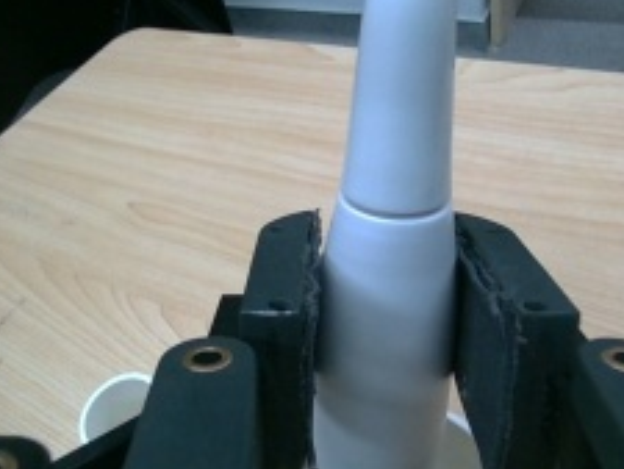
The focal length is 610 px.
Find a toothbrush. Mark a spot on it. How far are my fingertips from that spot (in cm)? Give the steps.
Where the fingertips would meet: pixel (376, 259), depth ≈ 11.2 cm
Toothbrush: pixel (386, 267), depth ≈ 8.6 cm
Ahead = object depth - fingertip depth = 8.6 - 11.2 = -2.6 cm
Right of the fingertips ≈ -0.1 cm
Down from the fingertips ≈ 0.0 cm
Distance = √(ahead² + right² + down²) = √((-2.6)² + (-0.1)² + 0.0²) = 2.6 cm
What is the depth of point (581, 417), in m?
0.068
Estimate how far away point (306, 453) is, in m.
0.080
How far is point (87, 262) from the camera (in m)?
0.333
